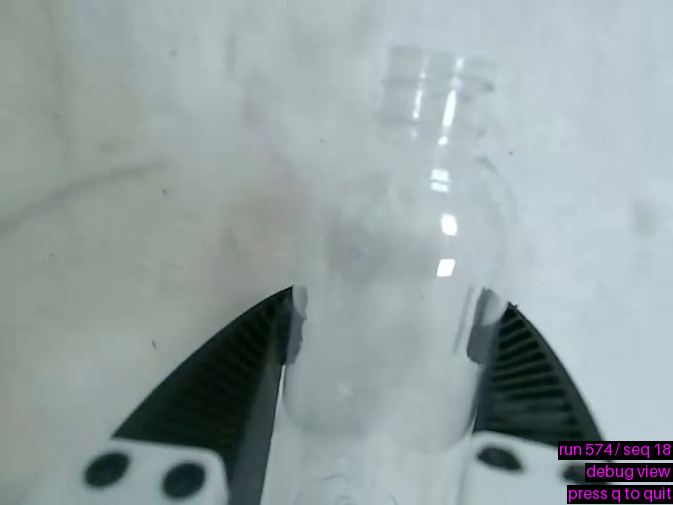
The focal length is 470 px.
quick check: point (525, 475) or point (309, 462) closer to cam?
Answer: point (525, 475)
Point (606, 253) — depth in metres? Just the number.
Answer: 0.146
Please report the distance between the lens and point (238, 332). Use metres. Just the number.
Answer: 0.116
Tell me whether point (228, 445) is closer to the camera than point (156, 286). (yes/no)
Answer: Yes
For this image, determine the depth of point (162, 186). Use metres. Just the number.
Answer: 0.133
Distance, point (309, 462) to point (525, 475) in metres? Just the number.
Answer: 0.083
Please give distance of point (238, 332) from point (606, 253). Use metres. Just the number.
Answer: 0.112
